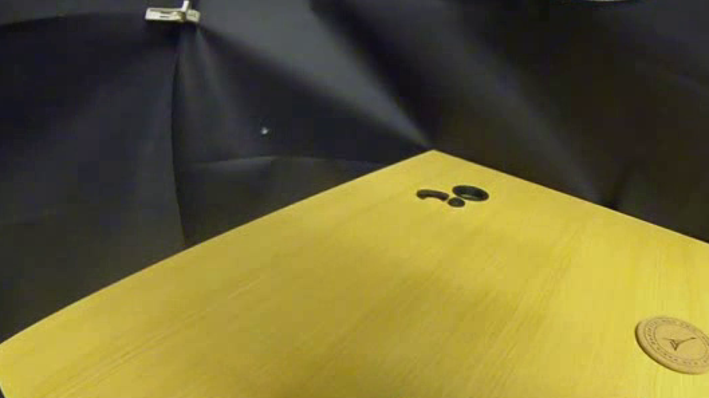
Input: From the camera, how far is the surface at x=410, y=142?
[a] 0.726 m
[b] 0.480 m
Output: a
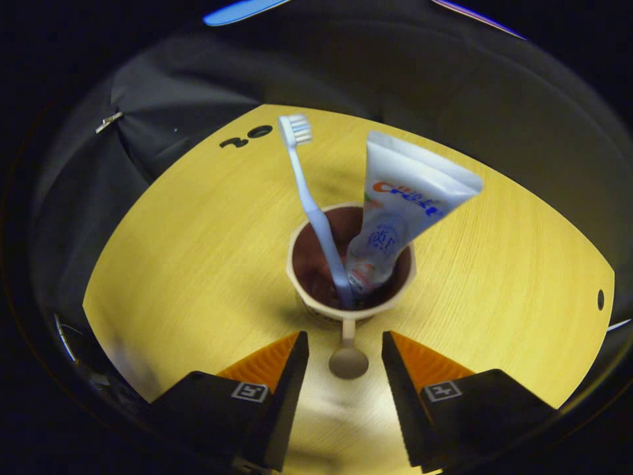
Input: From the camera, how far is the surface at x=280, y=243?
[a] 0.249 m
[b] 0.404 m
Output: a
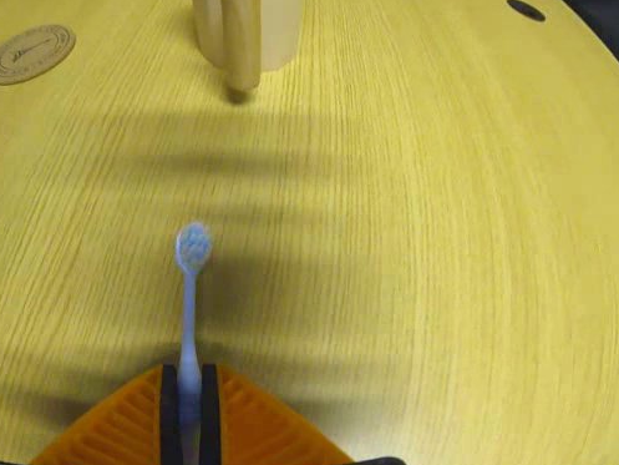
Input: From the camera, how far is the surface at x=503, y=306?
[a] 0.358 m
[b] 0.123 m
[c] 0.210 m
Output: c
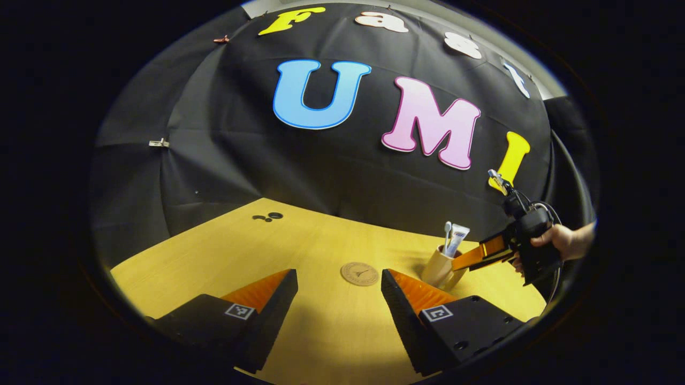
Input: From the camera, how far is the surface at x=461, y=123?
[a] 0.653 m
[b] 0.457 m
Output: b
